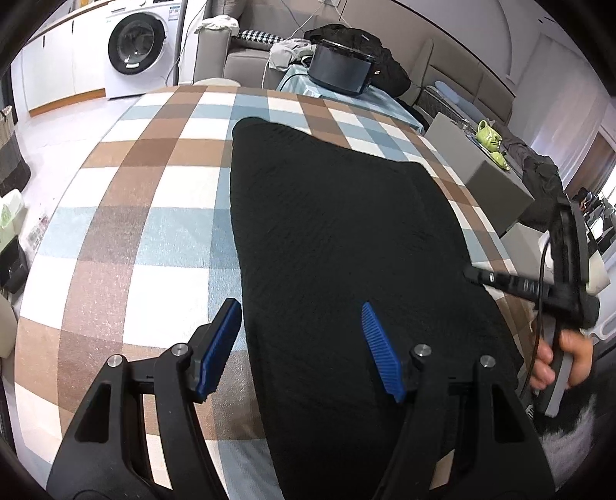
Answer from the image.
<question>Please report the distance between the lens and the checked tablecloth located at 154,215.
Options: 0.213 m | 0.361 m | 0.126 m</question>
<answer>0.213 m</answer>
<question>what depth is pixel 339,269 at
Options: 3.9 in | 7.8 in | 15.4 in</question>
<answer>7.8 in</answer>
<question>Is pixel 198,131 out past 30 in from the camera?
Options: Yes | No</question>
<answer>No</answer>
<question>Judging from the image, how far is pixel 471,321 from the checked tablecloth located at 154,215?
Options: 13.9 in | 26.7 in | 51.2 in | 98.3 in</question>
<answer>13.9 in</answer>
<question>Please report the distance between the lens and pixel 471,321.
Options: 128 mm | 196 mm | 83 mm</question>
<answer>196 mm</answer>
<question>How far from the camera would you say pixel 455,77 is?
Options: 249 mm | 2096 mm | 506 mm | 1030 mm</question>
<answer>2096 mm</answer>
